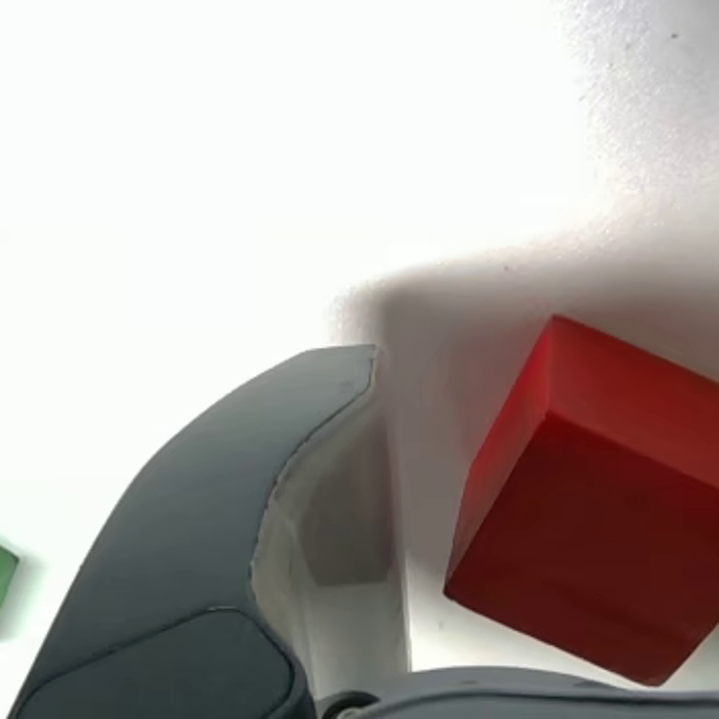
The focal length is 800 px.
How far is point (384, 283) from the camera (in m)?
0.15
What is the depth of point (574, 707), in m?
0.06
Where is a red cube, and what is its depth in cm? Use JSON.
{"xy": [623, 511], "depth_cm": 11.6}
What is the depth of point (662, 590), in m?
0.12
